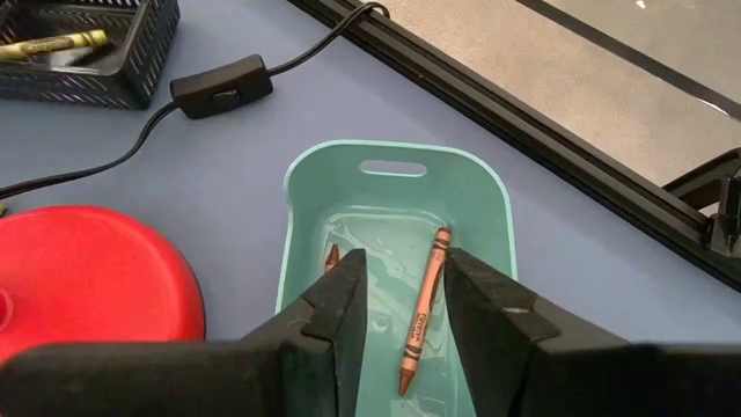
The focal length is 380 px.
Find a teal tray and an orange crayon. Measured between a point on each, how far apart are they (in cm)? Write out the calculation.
Teal tray: pixel (481, 191), depth ≈ 18.6 cm
Orange crayon: pixel (422, 308), depth ≈ 20.3 cm
Offset across the image ≈ 6.8 cm
Depth offset = 20.3 − 18.6 = 1.7 cm
Straight-line distance = √(offset across the image² + depth offset²) = √(6.8² + 1.7²) = 7.0 cm
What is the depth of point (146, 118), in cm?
25.2
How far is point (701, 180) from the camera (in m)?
0.243
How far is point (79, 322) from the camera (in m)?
0.178
